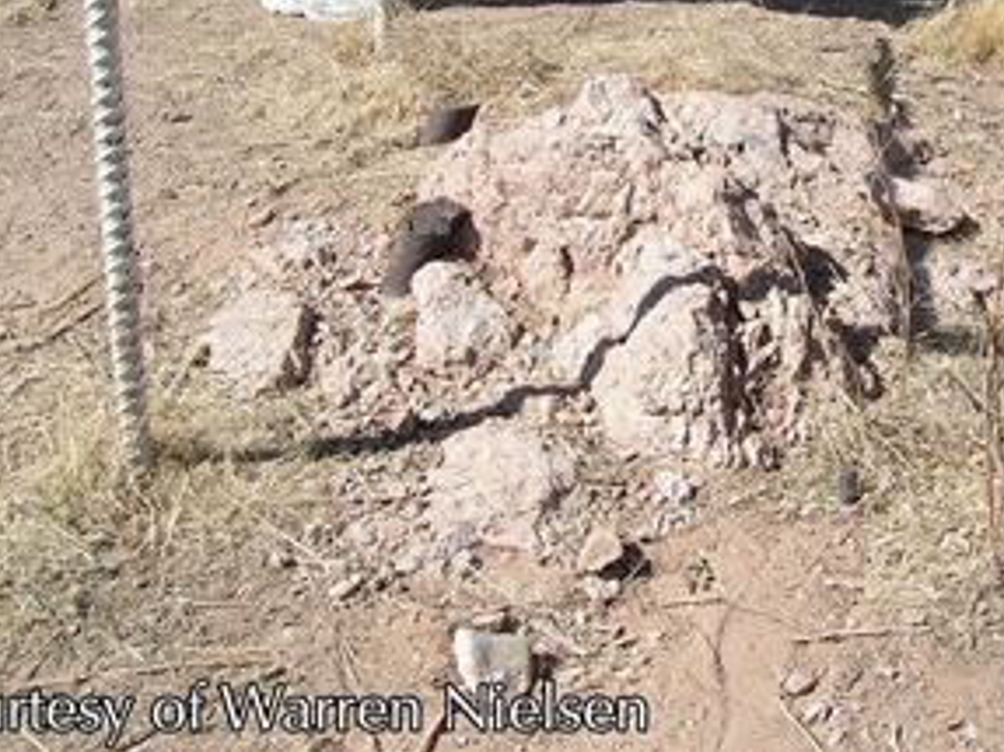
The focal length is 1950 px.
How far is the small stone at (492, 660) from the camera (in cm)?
218.2
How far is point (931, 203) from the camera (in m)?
3.11
